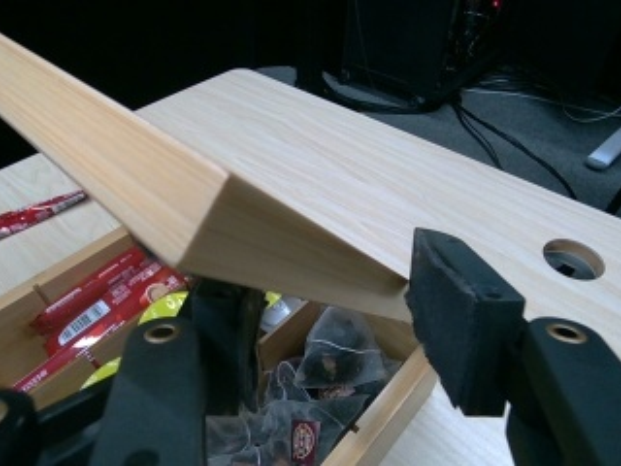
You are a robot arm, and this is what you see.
How far are the lid near (210, 216) and point (451, 33) from each other? Answer in a sentence.
The real-world distance between the lid near (210, 216) and point (451, 33) is approximately 70.8 in.
Quick one: depth of the lid near (210, 216)? Answer in a sentence.
The range from the camera to the lid near (210, 216) is 1.9 in.
Give an estimate of the distance between point (616, 332) and point (569, 61). Answer in a sentence.
In the real scene, point (616, 332) and point (569, 61) are separated by 61.8 in, point to point.
Report the depth value at point (288, 323). Answer in a sentence.
As far as I can tell, point (288, 323) is 9.8 in from the camera.
the depth at point (416, 76)? Answer in a sentence.
Point (416, 76) is at a depth of 67.9 in.
Is distance camera to point (569, 61) smaller than 40 in? Yes or no?
no
